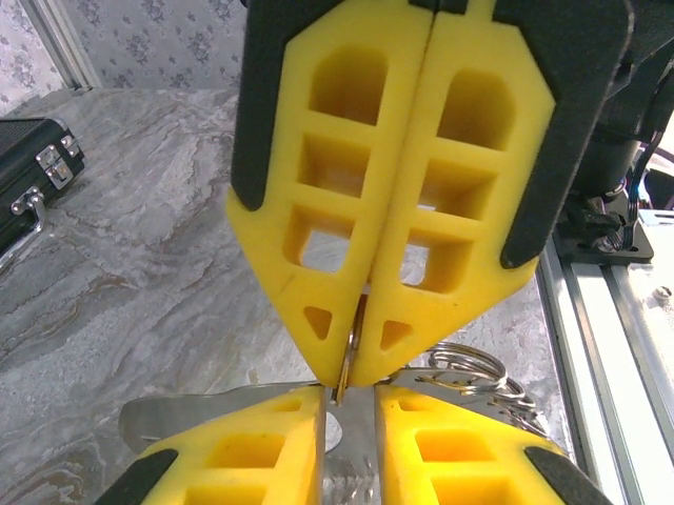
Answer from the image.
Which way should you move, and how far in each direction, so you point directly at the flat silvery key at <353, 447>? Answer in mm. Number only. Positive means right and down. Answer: [4, 132]
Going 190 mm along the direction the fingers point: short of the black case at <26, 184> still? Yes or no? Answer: Yes
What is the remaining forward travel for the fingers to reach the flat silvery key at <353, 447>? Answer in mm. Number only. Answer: 97
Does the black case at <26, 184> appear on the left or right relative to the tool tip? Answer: left
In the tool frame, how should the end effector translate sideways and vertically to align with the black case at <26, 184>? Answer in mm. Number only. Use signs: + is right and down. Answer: [-308, 38]
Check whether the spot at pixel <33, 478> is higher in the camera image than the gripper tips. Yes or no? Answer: No
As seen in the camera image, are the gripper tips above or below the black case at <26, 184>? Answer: Below
